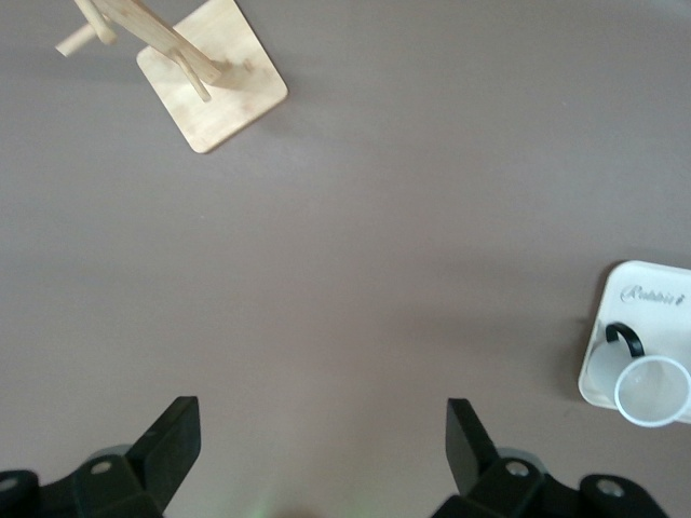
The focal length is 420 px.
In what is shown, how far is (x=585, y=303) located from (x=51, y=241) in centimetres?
81.5

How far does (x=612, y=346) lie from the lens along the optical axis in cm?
58.4

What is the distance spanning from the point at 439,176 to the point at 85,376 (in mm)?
642

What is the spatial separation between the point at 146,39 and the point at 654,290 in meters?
0.715

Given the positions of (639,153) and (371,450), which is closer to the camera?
(639,153)

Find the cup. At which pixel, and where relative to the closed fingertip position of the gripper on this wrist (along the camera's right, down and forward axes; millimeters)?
(651, 391), offset (435, 117, 418)

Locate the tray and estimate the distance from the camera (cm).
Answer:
(636, 297), 59.9 cm

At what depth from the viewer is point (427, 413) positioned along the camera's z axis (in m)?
0.649

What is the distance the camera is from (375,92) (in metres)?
0.582

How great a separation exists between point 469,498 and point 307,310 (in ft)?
1.818

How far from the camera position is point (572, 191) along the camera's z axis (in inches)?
23.04

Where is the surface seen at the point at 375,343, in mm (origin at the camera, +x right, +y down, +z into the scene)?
(40, 122, 637)

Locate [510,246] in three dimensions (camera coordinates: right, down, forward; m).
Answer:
(0.233, -0.025, 0.602)

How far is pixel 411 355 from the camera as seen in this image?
0.636m

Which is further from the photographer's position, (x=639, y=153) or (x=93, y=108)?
(x=93, y=108)

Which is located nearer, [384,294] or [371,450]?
[384,294]

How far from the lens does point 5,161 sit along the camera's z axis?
2.062ft

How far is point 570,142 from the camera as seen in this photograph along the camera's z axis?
57.5 centimetres

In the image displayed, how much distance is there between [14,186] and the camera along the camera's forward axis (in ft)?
2.078
